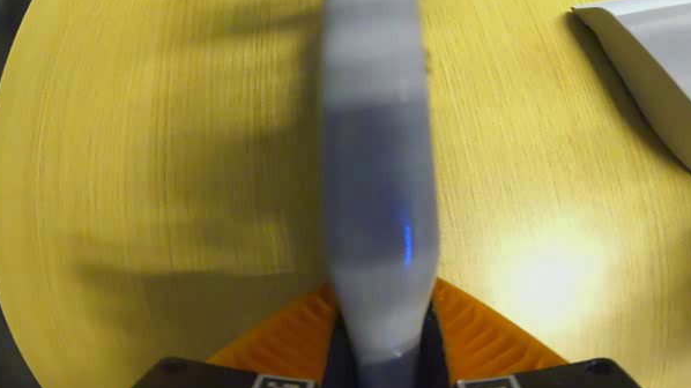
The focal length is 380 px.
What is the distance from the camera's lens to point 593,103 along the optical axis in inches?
5.78

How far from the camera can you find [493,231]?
0.494 feet

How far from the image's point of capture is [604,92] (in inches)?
5.75

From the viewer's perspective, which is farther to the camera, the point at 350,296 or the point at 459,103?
the point at 459,103

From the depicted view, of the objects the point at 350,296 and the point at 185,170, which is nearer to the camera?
the point at 350,296

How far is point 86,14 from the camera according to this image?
0.632 feet

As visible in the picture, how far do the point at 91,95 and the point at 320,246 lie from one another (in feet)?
0.566

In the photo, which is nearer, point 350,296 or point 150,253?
point 350,296

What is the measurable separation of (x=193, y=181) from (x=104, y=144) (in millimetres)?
69

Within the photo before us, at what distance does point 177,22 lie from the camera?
0.179 m

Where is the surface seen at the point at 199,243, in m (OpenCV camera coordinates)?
(-0.069, 0.029, 0.165)

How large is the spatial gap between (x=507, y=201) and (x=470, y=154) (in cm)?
2.9

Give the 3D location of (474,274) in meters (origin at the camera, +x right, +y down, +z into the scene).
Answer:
(0.054, 0.041, 0.150)

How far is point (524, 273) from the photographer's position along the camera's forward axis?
5.80 inches

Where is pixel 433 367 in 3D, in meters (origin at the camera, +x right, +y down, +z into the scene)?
(0.023, 0.058, 0.094)

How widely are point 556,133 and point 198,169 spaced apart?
0.170 m

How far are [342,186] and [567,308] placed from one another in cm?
12.6

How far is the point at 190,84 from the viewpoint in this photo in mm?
173

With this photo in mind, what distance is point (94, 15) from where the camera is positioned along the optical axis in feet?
0.627

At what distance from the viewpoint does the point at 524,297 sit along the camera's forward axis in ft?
0.481

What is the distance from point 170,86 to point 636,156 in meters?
0.245
